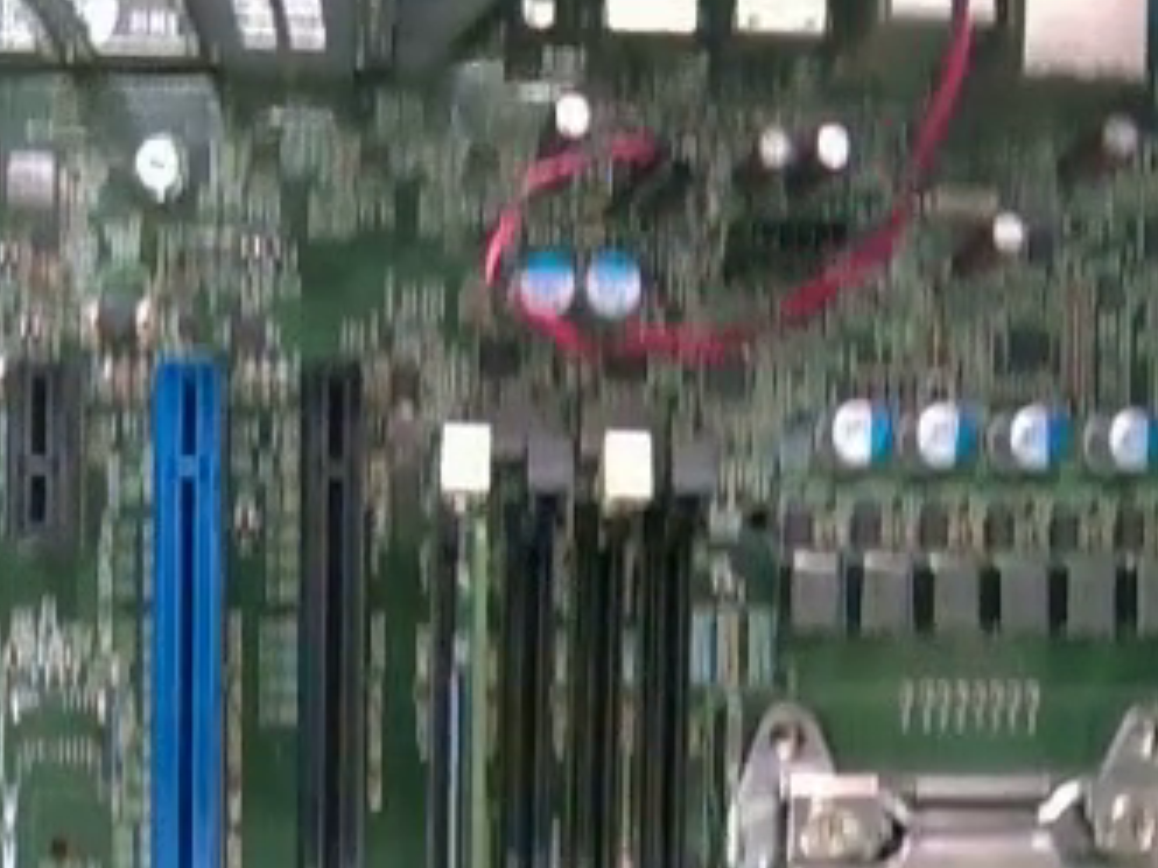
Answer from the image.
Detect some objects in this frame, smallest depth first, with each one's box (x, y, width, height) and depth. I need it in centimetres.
1. white plastic connector: [598, 430, 60, 84]; 18.5 cm
2. white plastic connector: [437, 420, 56, 80]; 18.5 cm
3. black expansion slot: [3, 360, 88, 190]; 19.3 cm

